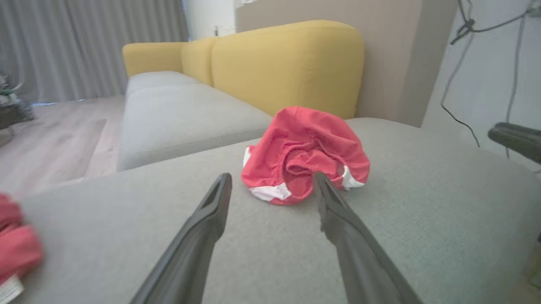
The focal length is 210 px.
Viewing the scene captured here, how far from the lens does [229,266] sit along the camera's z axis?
0.222 meters

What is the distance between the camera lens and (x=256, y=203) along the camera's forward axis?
303 millimetres

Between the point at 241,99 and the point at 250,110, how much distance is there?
35.1 centimetres

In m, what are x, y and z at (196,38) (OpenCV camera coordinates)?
(-1.040, -1.714, 2.846)

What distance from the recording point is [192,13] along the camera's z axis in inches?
108.94

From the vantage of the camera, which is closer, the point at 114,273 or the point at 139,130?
the point at 114,273

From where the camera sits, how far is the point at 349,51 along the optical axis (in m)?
0.746

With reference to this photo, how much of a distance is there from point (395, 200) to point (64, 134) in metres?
2.371

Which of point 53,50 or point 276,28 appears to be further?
point 53,50

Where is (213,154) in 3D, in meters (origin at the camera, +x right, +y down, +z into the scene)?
(-0.126, -0.015, 0.456)

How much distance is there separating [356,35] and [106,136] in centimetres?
185.0

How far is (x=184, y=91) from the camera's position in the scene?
3.827 ft

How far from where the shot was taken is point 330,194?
0.296 ft

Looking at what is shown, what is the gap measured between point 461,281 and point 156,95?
129.6 centimetres

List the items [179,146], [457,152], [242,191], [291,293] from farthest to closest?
[179,146] > [457,152] > [242,191] > [291,293]

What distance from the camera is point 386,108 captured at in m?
0.812

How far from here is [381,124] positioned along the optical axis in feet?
2.124

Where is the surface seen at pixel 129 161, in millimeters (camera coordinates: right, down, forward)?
(-401, 1, 580)

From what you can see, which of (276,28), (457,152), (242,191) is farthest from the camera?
(276,28)

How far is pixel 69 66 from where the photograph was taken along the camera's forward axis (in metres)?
2.694

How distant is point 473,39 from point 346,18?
47.2cm

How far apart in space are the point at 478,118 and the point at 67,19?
4205 millimetres

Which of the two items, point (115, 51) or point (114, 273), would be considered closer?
point (114, 273)
